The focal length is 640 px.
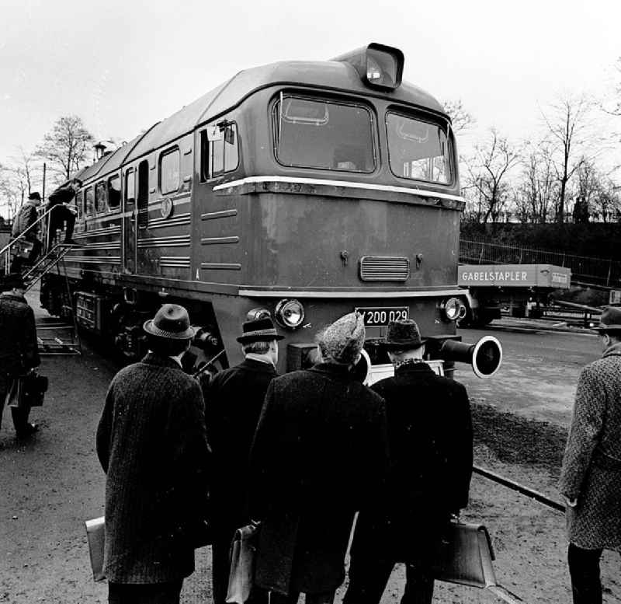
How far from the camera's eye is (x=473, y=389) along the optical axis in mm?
9812

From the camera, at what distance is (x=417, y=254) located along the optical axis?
689 centimetres

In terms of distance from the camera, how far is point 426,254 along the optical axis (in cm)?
698

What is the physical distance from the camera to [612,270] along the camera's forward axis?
29.6 metres

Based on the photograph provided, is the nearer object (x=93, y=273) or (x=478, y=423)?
(x=478, y=423)

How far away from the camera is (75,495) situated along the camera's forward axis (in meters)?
5.41

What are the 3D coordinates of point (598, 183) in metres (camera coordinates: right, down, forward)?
(17.66, -7.27, 38.94)

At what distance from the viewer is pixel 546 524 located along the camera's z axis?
16.0 feet

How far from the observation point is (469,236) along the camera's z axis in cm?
3794

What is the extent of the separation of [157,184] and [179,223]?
1.08 metres

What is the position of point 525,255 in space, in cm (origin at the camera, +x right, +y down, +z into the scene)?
(1117, -242, 3309)

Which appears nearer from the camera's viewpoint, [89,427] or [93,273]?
[89,427]

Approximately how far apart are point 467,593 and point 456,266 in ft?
13.5

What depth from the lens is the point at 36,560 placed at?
13.9 feet

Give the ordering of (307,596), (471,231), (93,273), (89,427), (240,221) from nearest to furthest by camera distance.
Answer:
1. (307,596)
2. (240,221)
3. (89,427)
4. (93,273)
5. (471,231)

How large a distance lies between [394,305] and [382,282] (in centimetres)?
31

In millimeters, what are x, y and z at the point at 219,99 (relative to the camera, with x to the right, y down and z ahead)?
(-999, -2218, 6961)

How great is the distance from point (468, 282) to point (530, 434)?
39.7ft

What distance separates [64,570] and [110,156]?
9439mm

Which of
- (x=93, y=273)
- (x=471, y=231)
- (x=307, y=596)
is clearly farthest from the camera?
(x=471, y=231)

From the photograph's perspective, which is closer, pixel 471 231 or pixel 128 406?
pixel 128 406

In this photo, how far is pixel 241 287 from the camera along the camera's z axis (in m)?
6.08

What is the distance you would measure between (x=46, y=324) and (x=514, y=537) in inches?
609
